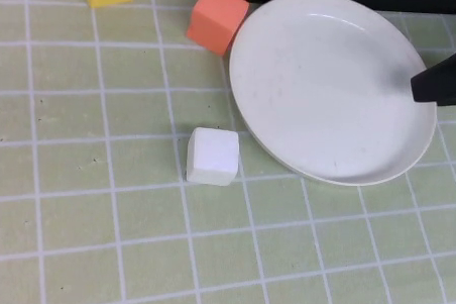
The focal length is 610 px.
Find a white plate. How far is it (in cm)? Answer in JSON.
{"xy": [323, 69], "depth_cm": 57.0}
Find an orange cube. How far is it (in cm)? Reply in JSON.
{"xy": [220, 10], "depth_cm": 50.9}
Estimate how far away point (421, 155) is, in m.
0.536
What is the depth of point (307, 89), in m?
0.553
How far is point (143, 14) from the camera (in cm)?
53.4
